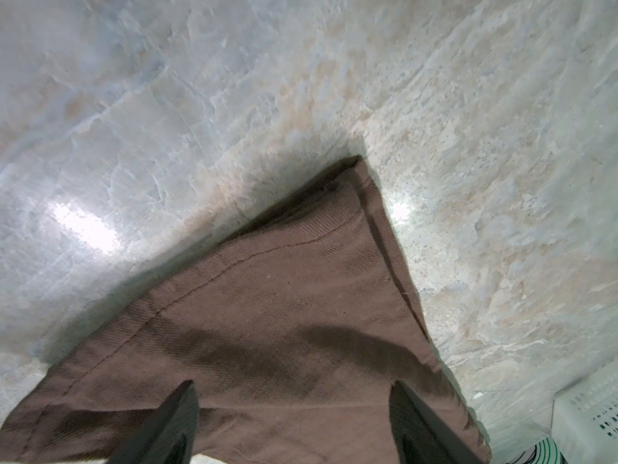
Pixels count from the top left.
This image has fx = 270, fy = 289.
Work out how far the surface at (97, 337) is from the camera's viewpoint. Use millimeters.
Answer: 134 millimeters
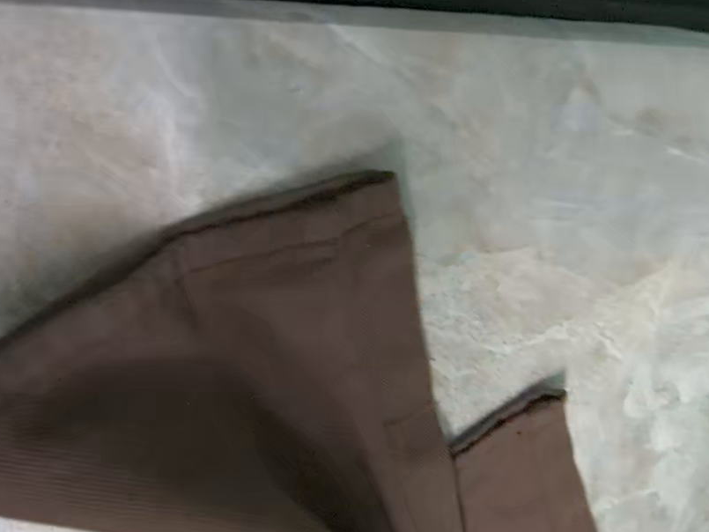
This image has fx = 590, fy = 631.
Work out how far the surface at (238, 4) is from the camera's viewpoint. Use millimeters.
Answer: 199 millimeters
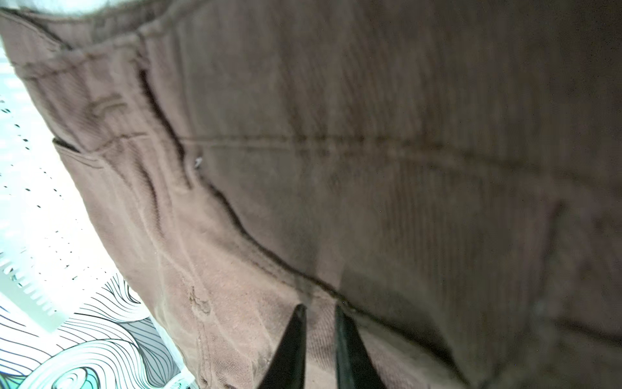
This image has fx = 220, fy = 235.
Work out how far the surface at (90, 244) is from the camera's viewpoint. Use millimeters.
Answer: 269 millimeters
